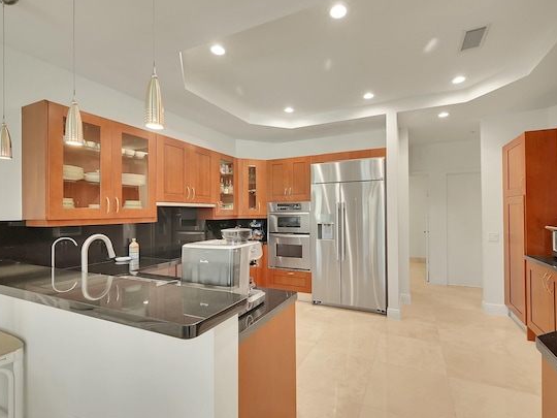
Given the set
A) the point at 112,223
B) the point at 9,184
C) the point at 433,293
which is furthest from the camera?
the point at 433,293

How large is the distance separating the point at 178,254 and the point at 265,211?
147 centimetres

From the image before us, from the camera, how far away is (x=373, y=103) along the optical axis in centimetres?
343

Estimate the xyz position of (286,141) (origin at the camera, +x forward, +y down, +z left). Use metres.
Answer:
(4.66, -1.15, -0.15)

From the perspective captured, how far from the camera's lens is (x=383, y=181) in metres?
3.45

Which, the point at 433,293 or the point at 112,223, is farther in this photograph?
the point at 433,293

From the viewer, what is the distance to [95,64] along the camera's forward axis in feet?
7.54

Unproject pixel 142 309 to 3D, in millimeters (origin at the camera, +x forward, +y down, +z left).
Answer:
(988, 353, 472)

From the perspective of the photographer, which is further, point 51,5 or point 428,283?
point 428,283

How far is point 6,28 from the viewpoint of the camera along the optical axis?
1.91m

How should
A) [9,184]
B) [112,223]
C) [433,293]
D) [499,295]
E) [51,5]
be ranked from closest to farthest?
[51,5], [9,184], [112,223], [499,295], [433,293]

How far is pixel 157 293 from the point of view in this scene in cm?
117

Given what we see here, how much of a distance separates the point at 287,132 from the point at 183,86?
1.85 metres

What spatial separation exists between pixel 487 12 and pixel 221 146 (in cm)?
334

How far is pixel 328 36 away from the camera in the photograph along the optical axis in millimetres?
2142

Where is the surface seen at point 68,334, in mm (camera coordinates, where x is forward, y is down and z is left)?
(1295, 570, 941)

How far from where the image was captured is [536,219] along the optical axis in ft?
8.64

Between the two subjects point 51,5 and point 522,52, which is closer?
point 51,5

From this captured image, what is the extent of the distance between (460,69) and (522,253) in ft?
6.80

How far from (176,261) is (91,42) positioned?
2045 mm

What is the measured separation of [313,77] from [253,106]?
107 centimetres

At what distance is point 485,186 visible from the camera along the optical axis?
3415 mm

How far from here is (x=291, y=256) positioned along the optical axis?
4209mm
